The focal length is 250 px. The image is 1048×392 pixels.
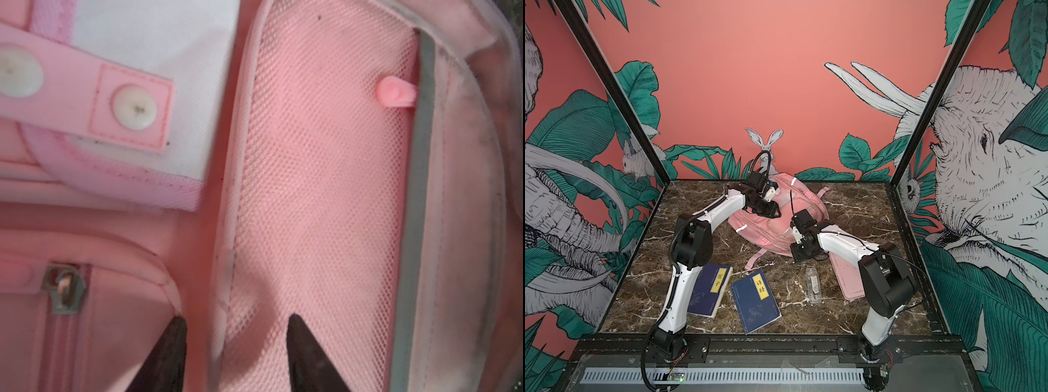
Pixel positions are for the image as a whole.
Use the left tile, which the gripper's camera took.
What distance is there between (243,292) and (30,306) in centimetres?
7.0

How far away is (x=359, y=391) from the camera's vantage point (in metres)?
0.135

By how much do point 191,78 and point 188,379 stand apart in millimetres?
104

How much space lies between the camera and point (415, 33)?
0.139 m

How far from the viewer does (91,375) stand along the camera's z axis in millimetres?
79

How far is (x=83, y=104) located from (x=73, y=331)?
67 mm

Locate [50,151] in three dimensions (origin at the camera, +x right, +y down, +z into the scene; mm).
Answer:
(-62, -12, 68)

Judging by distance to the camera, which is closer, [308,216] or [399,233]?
[308,216]

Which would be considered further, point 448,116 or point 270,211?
point 448,116

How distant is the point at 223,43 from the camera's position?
0.092 meters

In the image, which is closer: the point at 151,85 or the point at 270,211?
the point at 151,85

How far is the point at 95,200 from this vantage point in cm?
7.8

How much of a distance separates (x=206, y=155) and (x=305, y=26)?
6.7 centimetres

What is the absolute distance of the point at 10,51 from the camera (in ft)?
0.198

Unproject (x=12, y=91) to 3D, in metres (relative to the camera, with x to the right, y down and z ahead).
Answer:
(-0.068, -0.027, 0.061)

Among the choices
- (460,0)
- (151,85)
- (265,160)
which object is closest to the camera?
(151,85)

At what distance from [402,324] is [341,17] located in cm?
14.6

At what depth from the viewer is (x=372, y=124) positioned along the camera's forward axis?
0.128 metres

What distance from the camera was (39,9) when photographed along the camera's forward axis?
0.064m

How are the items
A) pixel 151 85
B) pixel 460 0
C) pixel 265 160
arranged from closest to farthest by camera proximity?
pixel 151 85, pixel 265 160, pixel 460 0

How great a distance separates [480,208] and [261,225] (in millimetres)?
146

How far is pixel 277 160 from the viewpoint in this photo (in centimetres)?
10.5

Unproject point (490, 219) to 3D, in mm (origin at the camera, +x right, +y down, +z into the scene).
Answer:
(141, 13, 175)
